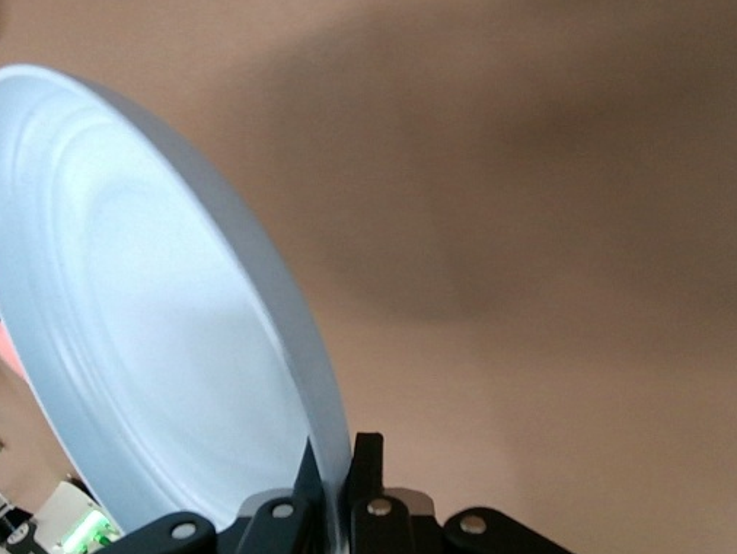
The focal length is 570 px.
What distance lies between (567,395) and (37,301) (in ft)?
1.079

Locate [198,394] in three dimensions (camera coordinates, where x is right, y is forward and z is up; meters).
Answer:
(-0.068, 0.228, -0.047)

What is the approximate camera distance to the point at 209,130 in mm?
432

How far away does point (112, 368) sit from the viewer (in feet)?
0.819

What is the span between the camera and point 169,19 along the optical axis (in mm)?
394

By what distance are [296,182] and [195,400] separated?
221 mm

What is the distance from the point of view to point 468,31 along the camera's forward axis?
0.295m

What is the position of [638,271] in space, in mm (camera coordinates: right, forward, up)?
(155, 319, 3)

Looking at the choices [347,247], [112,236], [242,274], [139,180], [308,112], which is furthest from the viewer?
[347,247]

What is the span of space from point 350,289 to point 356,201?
80mm

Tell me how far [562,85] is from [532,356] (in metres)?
0.189

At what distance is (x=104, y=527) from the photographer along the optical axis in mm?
921

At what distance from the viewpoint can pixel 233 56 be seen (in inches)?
15.08

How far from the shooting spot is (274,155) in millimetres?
412

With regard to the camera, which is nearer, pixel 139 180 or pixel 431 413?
pixel 139 180

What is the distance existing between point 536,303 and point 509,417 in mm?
113

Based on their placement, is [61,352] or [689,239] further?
[689,239]

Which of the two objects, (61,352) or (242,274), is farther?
(61,352)

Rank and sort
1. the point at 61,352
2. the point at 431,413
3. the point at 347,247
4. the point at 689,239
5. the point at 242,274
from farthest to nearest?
the point at 431,413, the point at 347,247, the point at 689,239, the point at 61,352, the point at 242,274

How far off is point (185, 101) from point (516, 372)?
0.320 meters

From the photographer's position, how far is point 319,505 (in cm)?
12.8

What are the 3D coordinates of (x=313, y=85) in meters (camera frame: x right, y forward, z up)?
(-0.035, 0.363, 0.125)

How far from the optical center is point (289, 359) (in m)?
0.129
